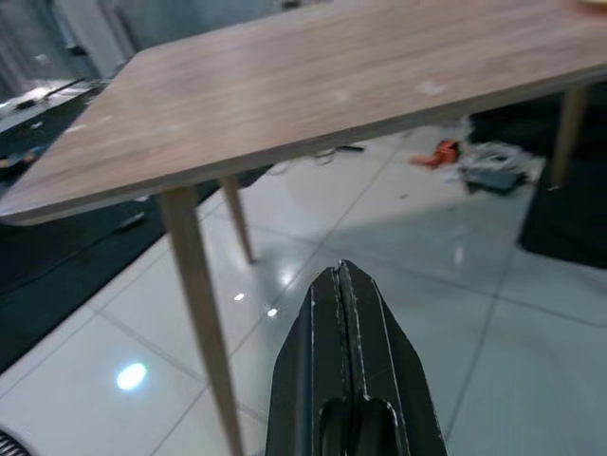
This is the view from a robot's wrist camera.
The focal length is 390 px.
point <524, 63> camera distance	35 centimeters.
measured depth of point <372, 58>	46 centimeters.
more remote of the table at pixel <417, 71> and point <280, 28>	Point <280, 28>.
